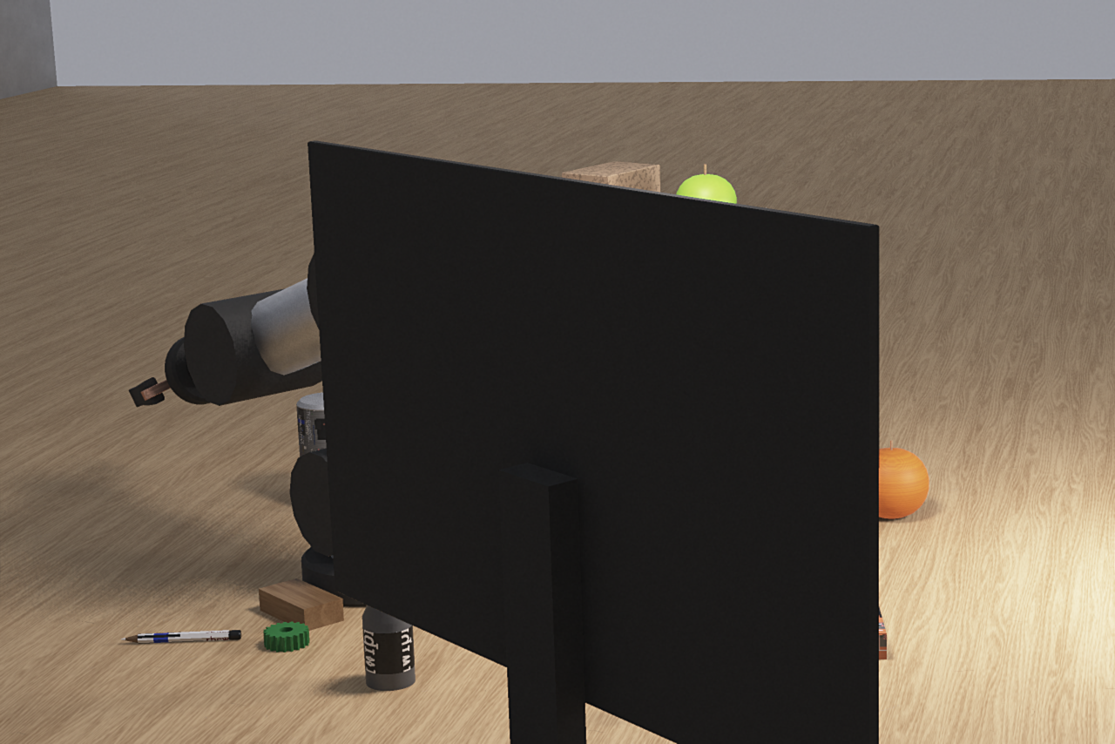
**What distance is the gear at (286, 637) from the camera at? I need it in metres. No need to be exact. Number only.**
1.9

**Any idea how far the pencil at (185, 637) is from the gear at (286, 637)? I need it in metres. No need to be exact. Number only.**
0.1

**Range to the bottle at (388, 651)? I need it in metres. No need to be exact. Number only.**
1.8

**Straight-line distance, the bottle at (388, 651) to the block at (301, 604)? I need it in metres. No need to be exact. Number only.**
0.2

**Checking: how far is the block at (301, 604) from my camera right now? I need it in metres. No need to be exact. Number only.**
2.0

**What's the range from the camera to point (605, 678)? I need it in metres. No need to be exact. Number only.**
1.4

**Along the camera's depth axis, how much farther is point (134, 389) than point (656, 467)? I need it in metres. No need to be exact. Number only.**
0.9

